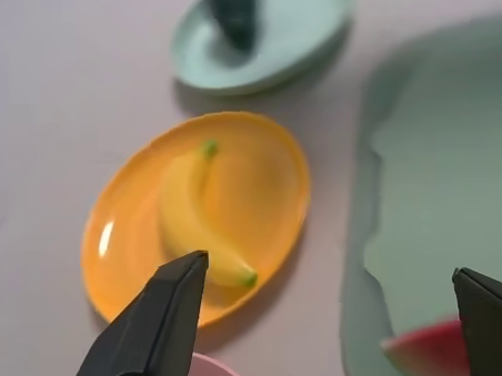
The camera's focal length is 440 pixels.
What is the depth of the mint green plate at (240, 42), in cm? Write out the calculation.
True size ≈ 17.0 cm
Opposite edges: (172, 62), (350, 11)
Apparent size = √((350 - 172)² + (62 - 11)²) = 185 px
Depth = focal length × true size / apparent size = 440 × 17.0 / 185 = 40.4 cm
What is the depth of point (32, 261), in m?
0.38
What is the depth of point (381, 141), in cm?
31.4
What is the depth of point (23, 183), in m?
0.43
